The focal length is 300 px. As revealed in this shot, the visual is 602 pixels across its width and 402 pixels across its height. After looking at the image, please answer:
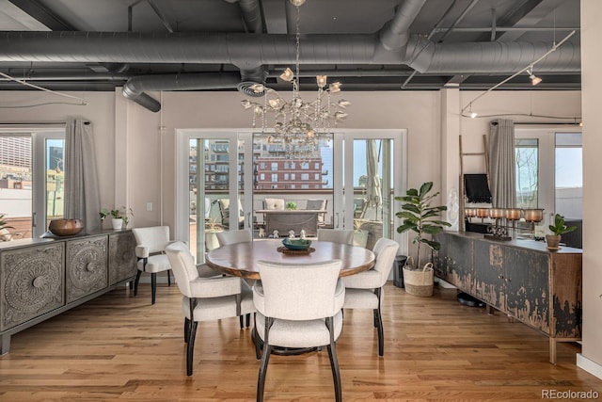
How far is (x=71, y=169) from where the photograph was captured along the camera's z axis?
430cm

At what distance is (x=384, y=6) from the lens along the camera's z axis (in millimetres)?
3008

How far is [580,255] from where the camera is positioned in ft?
7.50

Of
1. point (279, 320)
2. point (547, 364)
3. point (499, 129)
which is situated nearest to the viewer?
point (279, 320)

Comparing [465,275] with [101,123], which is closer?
[465,275]

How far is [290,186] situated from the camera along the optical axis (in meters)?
6.77

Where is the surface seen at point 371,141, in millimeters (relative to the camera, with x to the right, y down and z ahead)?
(1109, -938, 4766)

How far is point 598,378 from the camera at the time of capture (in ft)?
7.01

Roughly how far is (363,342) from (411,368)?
489mm

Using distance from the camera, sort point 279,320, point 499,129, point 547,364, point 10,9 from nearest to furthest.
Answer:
point 279,320 → point 547,364 → point 10,9 → point 499,129

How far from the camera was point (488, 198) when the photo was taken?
441cm

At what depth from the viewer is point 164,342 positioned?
2.71 metres

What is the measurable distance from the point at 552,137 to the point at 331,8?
13.1 feet

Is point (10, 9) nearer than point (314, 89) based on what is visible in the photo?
Yes

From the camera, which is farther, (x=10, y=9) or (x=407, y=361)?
(x=10, y=9)

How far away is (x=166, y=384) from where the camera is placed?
2.10 metres

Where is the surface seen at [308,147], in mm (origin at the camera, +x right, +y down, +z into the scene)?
(71, -537, 3018)

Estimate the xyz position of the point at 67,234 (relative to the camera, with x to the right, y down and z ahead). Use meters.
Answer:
(-2.46, 0.36, 3.17)

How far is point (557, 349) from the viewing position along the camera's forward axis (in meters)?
2.58

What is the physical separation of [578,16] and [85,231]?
6.29m

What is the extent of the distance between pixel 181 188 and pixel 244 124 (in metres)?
1.40

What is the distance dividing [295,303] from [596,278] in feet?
7.11

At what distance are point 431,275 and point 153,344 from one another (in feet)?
10.7
